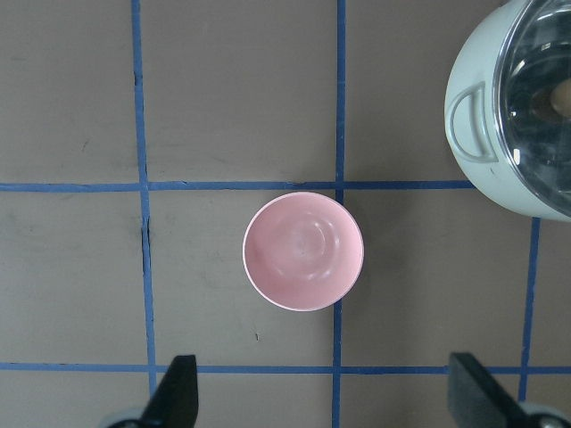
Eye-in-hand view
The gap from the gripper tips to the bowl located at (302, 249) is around 344 mm.
